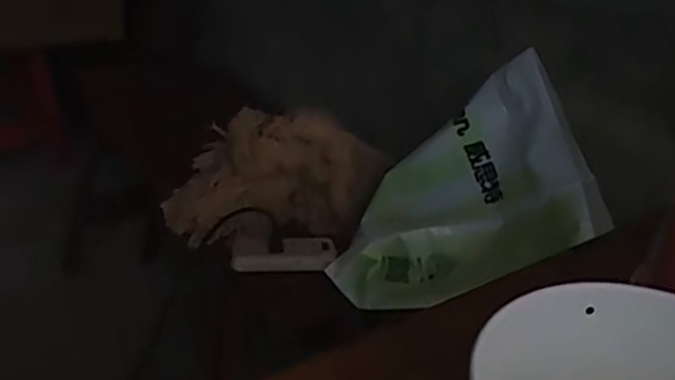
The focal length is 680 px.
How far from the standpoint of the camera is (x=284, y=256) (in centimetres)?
92.3

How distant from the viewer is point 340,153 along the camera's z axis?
38.62 inches

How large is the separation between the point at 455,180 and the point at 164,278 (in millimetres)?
1193

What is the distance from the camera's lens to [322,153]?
97.3 centimetres

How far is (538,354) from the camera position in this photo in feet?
1.222

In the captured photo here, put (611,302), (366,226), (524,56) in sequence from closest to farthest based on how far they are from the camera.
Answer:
(611,302), (524,56), (366,226)

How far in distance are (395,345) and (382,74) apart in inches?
44.59

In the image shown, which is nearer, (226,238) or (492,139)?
(492,139)

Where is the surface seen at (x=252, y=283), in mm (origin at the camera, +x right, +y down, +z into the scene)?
(-116, 127, 928)

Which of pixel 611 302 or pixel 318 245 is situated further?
pixel 318 245

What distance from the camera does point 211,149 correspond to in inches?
39.12

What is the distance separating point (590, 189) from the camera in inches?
30.91

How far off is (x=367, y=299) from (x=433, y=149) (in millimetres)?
217

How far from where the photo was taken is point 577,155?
2.600 feet

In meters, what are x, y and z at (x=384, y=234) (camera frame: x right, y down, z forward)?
(0.062, 0.058, 0.899)

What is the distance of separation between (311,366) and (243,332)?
0.488m

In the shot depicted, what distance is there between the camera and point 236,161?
963 millimetres

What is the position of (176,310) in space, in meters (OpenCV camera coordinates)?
(-0.229, 0.171, 0.969)

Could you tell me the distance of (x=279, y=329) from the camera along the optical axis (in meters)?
0.927

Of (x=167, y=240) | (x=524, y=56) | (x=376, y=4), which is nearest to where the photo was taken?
(x=524, y=56)

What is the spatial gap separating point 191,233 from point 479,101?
439mm

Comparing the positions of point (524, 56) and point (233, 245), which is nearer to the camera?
point (524, 56)

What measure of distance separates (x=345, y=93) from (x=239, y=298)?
2.422 ft
